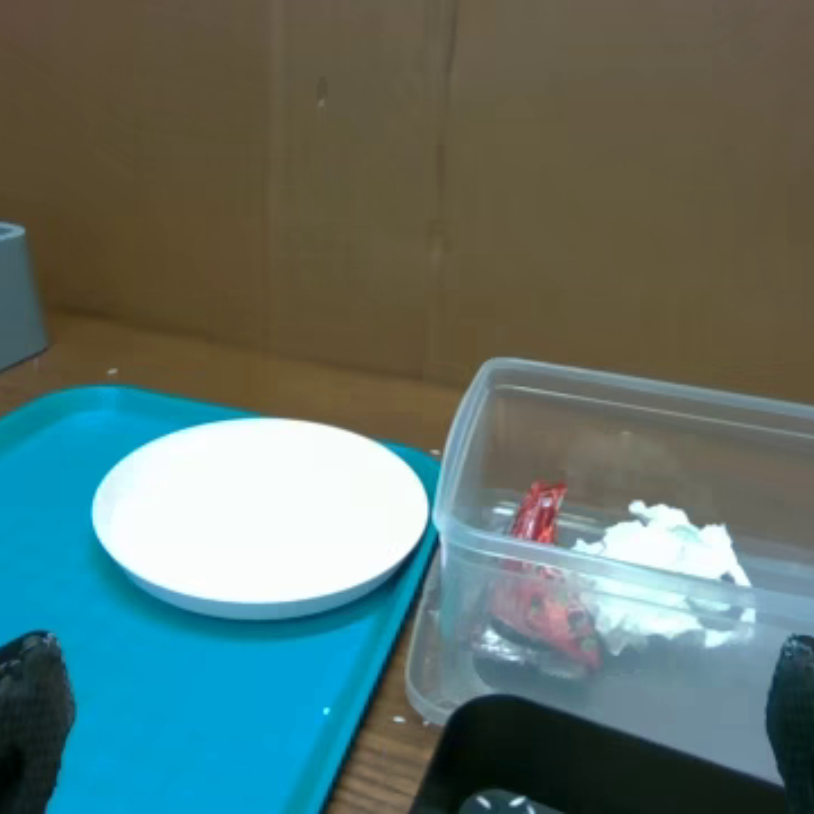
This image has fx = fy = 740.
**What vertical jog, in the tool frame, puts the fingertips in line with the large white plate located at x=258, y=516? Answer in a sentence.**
Go 16.7 cm down.

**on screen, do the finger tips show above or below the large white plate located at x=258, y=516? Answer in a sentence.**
In the image, the finger tips are below the large white plate located at x=258, y=516.

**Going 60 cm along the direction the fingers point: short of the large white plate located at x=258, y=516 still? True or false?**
False

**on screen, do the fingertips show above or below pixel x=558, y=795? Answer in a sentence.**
In the picture, the fingertips are above pixel x=558, y=795.

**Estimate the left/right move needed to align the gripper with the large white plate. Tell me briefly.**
9.4 cm to the left.

